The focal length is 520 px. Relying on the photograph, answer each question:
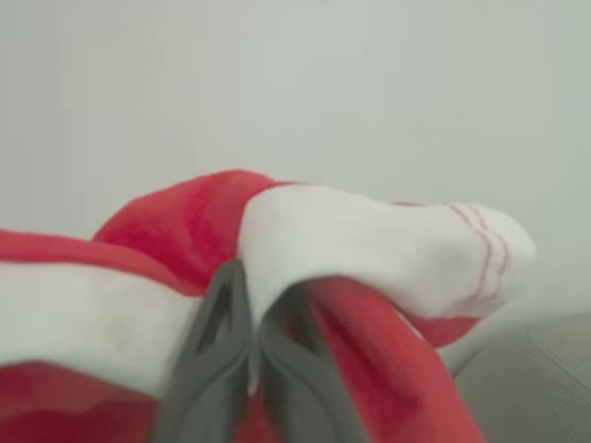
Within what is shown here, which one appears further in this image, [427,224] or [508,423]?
[508,423]

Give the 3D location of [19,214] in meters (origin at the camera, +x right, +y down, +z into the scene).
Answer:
(-0.192, -0.004, 0.353)

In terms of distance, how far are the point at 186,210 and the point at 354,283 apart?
45 mm

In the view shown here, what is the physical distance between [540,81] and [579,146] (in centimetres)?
11.6

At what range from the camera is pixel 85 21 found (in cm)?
31.8

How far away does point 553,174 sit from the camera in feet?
1.922

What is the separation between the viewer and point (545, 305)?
0.698m

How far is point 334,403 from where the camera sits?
0.071 meters

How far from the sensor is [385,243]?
100 millimetres

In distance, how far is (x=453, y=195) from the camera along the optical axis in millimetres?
532

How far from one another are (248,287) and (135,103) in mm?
296

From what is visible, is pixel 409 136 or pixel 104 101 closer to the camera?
pixel 104 101

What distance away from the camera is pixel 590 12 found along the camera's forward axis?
502mm

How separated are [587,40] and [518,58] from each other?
88 millimetres

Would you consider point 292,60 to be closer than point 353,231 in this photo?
No

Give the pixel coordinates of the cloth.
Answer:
[10, 335]

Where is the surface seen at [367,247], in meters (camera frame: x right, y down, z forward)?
(0.014, 0.005, 0.099)

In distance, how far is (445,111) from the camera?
1.571ft
